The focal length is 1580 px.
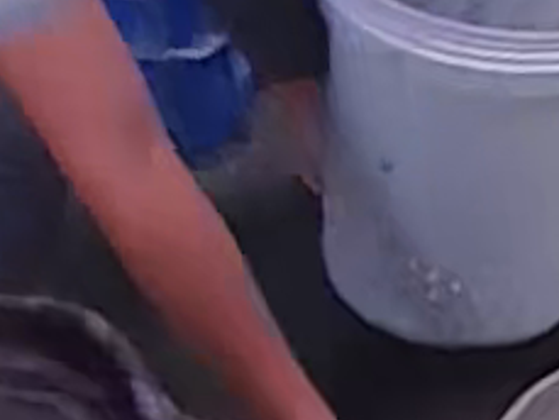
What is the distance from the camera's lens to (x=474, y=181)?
135.6cm

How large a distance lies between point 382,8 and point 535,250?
258 millimetres

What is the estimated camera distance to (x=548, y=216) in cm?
135.8

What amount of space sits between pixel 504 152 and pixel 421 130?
7.5 cm

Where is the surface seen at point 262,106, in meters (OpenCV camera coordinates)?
(-0.020, -0.127, 1.933)

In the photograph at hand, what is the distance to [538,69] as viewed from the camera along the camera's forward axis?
1288 mm

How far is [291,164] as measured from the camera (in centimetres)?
197.9

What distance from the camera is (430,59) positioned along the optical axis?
1306mm

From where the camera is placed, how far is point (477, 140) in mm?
1321

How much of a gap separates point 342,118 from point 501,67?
17.7 centimetres

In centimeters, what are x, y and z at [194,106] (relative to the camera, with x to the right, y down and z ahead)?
(-10.6, -13.0, 198.7)

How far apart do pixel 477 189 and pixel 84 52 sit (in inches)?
15.85

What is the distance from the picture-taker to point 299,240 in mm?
2031

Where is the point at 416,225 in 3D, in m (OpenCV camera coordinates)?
(0.124, 0.014, 1.424)

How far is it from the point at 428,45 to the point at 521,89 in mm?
85

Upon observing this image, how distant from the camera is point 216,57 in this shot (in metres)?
1.88

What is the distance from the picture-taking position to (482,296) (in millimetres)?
1464
